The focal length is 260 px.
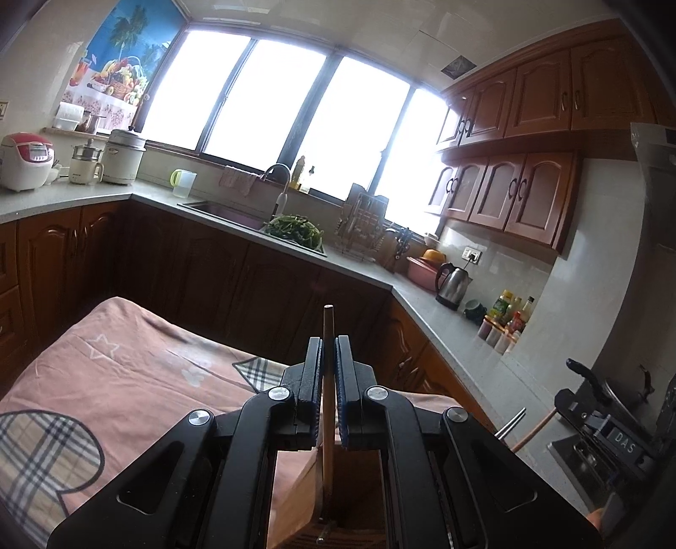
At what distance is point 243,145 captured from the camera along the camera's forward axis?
166.9 centimetres

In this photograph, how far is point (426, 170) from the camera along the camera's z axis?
1.812 m

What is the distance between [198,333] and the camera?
4.114 feet

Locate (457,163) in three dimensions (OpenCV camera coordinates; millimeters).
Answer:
(854, -735, 1413)

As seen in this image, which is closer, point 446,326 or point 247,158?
point 446,326

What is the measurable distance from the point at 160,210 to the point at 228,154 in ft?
2.843

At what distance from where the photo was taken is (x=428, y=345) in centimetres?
81.8

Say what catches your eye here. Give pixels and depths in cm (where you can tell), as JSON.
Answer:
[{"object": "chopstick", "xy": [328, 334]}, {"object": "pink cloth", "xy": [127, 380], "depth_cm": 25.8}, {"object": "holder", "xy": [351, 507]}]

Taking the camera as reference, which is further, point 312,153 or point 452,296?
point 312,153

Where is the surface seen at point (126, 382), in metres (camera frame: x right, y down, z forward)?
(-0.268, 0.142, 0.253)

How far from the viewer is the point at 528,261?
3.317 ft

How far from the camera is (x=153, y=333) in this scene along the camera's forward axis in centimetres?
37.0

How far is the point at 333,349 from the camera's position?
11.4cm

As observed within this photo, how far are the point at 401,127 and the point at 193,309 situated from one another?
1886 millimetres

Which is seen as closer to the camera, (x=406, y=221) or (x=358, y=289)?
(x=358, y=289)

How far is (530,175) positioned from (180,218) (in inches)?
62.58

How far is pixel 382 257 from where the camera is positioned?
63.44 inches

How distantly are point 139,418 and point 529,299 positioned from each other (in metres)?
1.351
